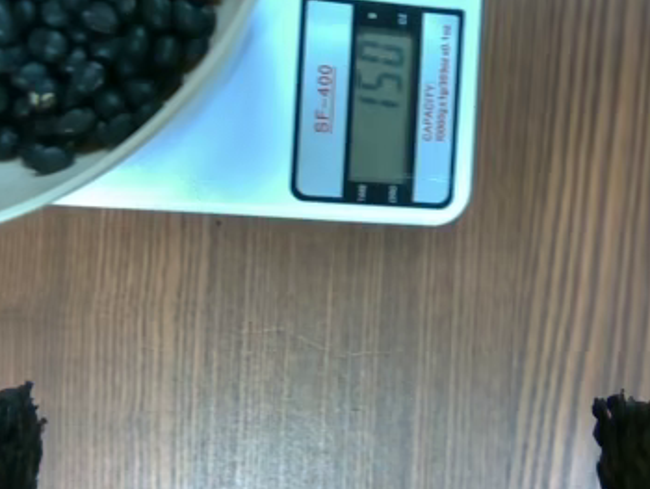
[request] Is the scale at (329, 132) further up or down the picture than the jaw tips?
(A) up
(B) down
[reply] A
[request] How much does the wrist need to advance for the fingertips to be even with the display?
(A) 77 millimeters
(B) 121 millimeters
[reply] B
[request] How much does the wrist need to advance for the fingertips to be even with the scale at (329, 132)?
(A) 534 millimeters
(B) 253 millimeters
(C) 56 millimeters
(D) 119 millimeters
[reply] D
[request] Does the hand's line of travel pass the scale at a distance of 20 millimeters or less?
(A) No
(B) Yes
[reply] B
